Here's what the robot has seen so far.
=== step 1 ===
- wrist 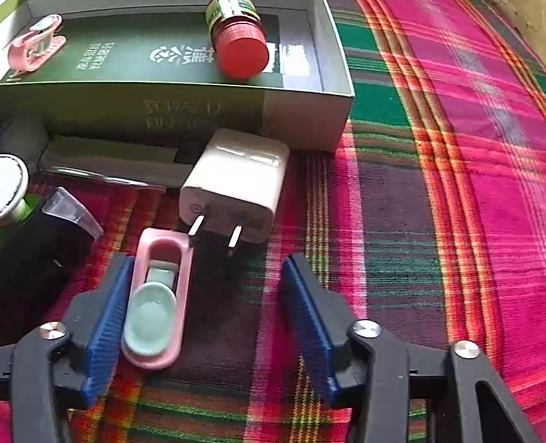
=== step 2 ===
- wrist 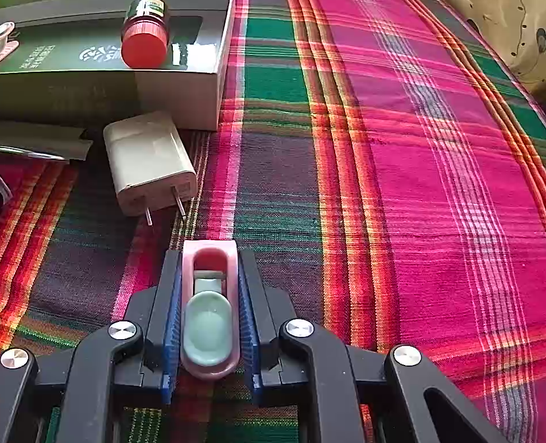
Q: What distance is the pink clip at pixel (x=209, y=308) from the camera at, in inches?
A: ~4.0 in
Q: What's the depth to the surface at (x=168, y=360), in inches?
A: ~2.8 in
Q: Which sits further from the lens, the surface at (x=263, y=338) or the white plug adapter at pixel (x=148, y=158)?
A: The white plug adapter at pixel (x=148, y=158)
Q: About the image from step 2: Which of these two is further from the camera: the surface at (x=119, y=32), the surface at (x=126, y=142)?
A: The surface at (x=119, y=32)
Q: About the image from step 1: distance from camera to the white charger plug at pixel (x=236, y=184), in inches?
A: ~4.7 in
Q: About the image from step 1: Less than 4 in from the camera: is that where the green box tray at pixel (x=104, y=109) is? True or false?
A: False
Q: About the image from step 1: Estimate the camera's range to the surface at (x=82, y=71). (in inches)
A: ~7.0 in
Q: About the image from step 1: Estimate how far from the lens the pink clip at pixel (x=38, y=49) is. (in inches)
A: ~6.8 in
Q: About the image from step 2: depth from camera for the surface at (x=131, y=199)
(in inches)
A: ~5.1 in
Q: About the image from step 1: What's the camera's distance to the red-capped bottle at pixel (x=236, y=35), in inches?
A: ~6.3 in
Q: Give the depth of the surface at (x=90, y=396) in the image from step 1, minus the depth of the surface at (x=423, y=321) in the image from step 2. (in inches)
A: -2.6 in
